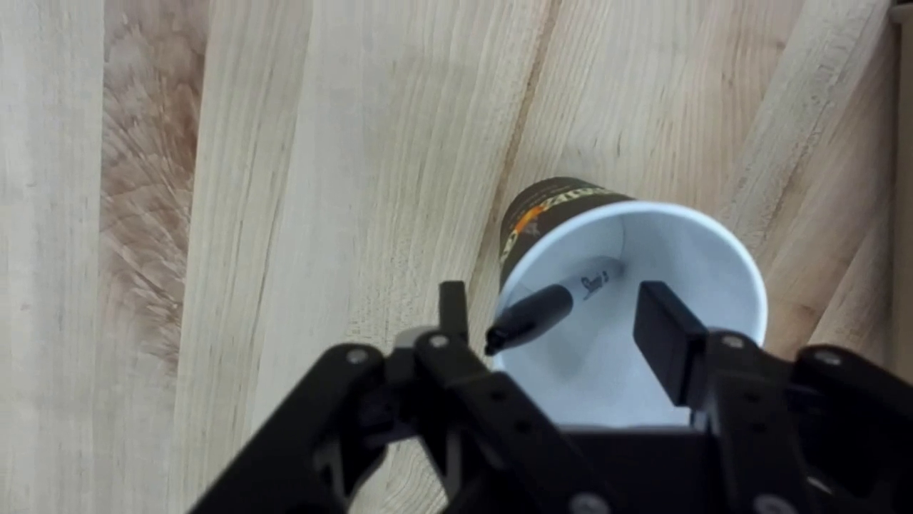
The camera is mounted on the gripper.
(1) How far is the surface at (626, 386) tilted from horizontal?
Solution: About 82°
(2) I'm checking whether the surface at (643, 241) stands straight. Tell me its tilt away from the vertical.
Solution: About 2°
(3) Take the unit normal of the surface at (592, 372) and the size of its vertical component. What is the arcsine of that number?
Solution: About 10°
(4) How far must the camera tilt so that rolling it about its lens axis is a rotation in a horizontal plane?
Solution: About 21°
